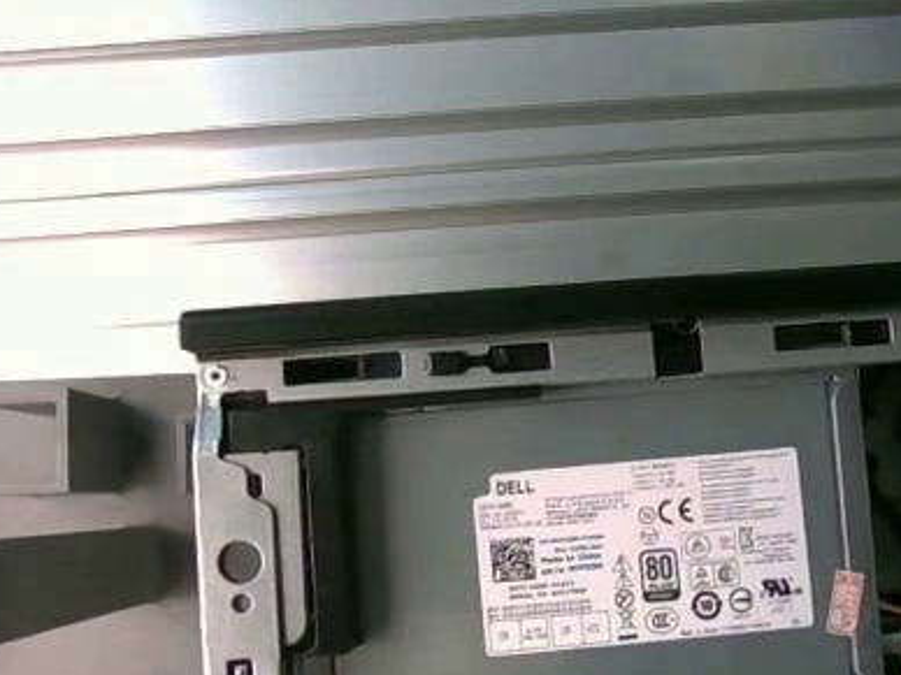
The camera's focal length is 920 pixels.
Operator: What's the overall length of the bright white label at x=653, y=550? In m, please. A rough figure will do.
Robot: Roughly 0.08 meters.
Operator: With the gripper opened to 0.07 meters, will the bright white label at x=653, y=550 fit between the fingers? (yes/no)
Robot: Yes.
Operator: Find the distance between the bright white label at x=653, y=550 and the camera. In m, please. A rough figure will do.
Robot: Roughly 0.22 meters.
